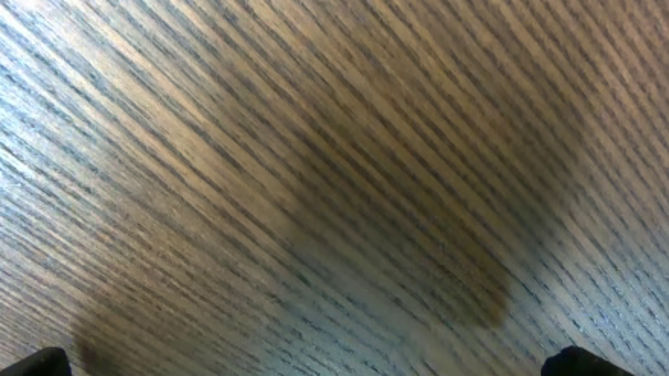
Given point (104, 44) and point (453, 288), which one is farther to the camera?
point (453, 288)

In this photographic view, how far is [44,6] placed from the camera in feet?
0.243

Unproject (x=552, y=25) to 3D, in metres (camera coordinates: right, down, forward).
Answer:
(0.036, -0.027, 0.083)

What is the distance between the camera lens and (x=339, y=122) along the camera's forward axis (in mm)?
86

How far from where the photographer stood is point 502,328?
0.347 feet

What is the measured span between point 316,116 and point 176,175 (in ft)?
0.088

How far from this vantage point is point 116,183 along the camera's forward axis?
85 millimetres

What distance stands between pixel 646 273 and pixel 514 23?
6.1 centimetres

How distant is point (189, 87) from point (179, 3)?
0.013 metres

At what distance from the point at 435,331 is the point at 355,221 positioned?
0.103ft

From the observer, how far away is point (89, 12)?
7.5cm

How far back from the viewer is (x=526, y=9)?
82mm

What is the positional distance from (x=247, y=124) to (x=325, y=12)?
0.022m

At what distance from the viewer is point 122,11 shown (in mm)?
76

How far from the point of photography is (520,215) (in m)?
0.096

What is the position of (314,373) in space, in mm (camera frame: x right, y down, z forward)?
(-4, 40, 105)

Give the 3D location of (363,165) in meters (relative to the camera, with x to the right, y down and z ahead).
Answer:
(0.005, -0.004, 0.089)

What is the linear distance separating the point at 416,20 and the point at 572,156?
0.039m

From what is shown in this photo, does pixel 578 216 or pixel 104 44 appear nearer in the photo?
pixel 104 44

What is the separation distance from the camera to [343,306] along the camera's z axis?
0.100 metres
